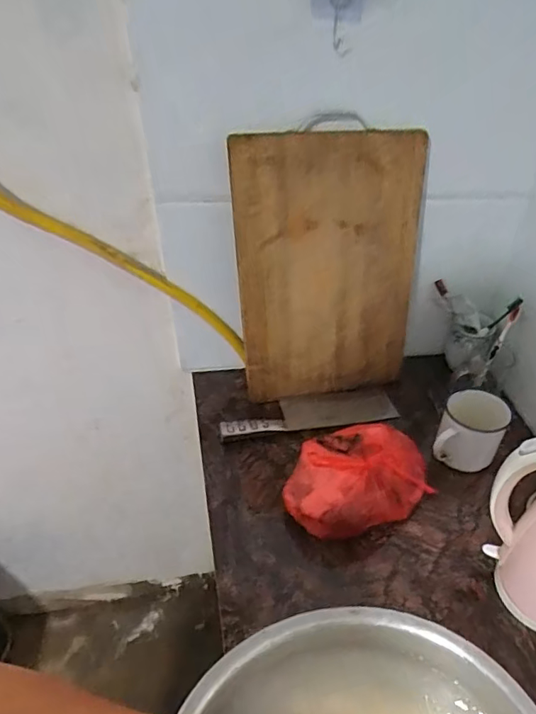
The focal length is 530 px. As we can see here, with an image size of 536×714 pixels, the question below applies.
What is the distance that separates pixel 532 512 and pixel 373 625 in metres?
0.240

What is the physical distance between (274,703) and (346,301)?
2.011 feet

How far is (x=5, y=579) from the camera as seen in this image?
1307mm

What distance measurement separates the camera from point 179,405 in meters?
1.073

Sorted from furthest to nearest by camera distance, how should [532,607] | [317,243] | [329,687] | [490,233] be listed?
[490,233]
[317,243]
[532,607]
[329,687]

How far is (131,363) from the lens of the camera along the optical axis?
1.009 metres

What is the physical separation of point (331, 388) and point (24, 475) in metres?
0.660

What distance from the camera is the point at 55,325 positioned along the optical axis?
3.142 ft

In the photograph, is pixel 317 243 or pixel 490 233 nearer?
pixel 317 243

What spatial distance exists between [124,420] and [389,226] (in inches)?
23.91

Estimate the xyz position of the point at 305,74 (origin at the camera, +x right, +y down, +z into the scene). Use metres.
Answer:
(0.075, -0.449, 1.049)

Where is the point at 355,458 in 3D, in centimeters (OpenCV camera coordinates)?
(12.4, 14.8, 72.1)

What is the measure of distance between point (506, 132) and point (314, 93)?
40.2 centimetres

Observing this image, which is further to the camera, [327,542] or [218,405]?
[218,405]

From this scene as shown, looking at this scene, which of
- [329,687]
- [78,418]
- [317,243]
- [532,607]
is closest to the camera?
[329,687]

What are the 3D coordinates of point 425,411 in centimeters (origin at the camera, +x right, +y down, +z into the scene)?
(30.5, 11.4, 99.4)

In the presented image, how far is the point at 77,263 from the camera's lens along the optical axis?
895 millimetres

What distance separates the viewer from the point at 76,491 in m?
1.145

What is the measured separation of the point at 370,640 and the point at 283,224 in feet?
1.895

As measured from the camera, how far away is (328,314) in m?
0.886

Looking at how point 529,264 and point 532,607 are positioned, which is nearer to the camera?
point 532,607

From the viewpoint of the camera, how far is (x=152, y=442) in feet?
3.623

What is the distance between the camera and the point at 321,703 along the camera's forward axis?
463 mm
